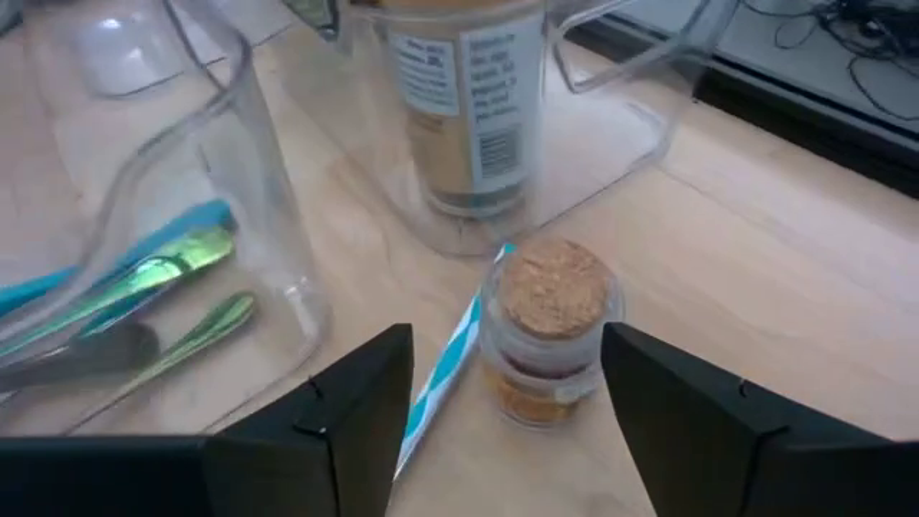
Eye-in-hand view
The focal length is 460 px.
Relative to the gripper, how far over to the left or right is the iridescent utensil at [227, 316]? Tell me briefly.
0.108 meters left or so.
Could you tell me how far to the left or right the spice jar at [550, 293] is from the fingers? Tell me briefly.
Should be 0.013 meters right.
How far should the end effector advance along its axis to be level with the iridescent utensil at [227, 316]? Tell me briefly.
Around 0.075 meters to go.
How much farther forward along the approach axis is the spice jar at [550, 293] than the fingertips? Tell me briefly.
About 0.018 meters, forward only.
